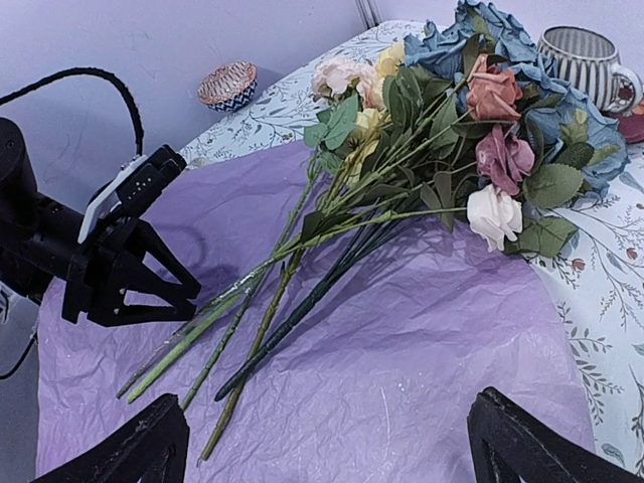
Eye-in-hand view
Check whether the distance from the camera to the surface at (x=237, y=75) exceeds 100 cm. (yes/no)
no
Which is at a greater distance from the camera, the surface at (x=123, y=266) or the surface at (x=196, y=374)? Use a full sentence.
Measured from the camera, the farther of the surface at (x=123, y=266) and the surface at (x=196, y=374) is the surface at (x=196, y=374).
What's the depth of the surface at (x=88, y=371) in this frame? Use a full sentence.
The surface at (x=88, y=371) lies at roughly 30.2 cm from the camera.
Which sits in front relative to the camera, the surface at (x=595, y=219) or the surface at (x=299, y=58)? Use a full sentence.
The nearer to the camera, of the surface at (x=595, y=219) and the surface at (x=299, y=58), is the surface at (x=595, y=219).
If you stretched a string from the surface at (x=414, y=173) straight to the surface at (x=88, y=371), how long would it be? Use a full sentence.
As the crow flies, the surface at (x=414, y=173) to the surface at (x=88, y=371) is 39.0 cm.
